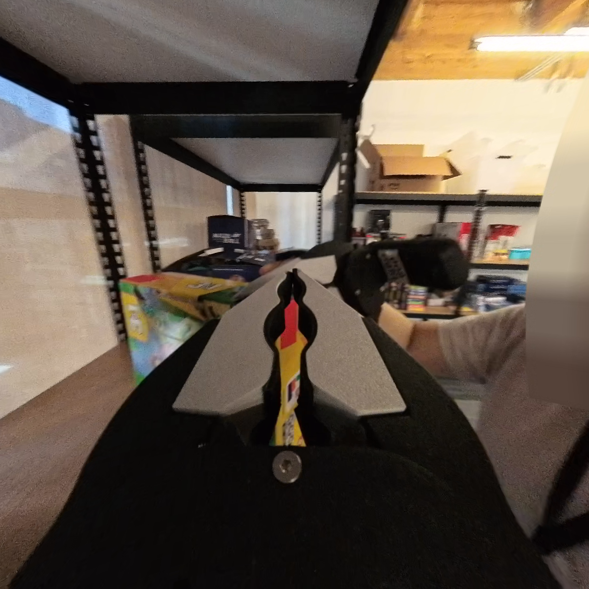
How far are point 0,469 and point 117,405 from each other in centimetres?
14.1

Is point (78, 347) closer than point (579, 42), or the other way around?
point (78, 347)

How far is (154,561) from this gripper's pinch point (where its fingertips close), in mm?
129

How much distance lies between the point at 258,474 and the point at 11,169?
65.8cm

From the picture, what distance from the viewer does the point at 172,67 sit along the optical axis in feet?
1.511

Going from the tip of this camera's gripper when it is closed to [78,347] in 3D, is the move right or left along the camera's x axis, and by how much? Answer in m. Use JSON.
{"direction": "left", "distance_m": 0.484}

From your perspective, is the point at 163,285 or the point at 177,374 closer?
the point at 177,374

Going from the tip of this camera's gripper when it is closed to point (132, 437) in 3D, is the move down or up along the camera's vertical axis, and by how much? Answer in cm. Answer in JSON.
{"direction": "down", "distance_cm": 4.8}

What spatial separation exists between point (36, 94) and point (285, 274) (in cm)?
68.1

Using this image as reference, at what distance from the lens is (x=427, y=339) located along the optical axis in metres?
0.463

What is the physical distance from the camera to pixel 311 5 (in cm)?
32.2

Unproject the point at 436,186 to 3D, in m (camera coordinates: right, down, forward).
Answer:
(1.316, -1.008, 2.297)

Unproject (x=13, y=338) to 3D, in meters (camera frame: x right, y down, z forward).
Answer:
(-0.490, 0.077, 0.431)

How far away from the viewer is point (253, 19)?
1.141 ft

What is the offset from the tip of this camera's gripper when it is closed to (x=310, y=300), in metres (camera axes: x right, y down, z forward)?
(0.008, 0.017, -0.046)

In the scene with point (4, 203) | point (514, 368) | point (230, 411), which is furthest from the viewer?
point (4, 203)

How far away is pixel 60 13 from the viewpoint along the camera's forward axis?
34.4cm

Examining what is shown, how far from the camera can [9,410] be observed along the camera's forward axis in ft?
1.394

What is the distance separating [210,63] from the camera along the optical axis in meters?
0.446

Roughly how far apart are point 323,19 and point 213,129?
41.5 cm

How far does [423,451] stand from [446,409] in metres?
0.014

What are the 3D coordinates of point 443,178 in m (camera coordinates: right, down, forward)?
(1.512, -1.176, 2.509)

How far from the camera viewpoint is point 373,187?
8.107 ft

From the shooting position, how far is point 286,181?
5.528 feet

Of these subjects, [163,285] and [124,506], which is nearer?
[124,506]

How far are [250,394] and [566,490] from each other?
1.294 ft

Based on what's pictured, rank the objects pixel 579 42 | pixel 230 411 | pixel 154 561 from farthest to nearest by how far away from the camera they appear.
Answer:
pixel 579 42
pixel 230 411
pixel 154 561
